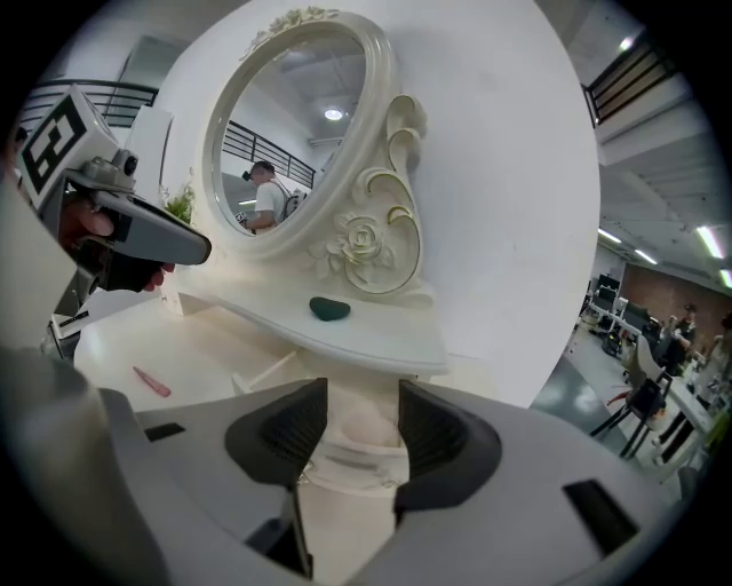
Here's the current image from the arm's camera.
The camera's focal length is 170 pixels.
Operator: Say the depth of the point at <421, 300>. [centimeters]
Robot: 25.2 centimeters
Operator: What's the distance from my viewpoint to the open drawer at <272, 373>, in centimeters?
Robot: 15.2 centimeters
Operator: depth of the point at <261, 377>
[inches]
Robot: 5.5 inches
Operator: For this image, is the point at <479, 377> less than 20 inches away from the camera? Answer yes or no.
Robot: yes
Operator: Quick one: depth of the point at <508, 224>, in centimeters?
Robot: 19.8 centimeters
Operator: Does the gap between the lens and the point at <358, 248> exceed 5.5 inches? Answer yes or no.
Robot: yes
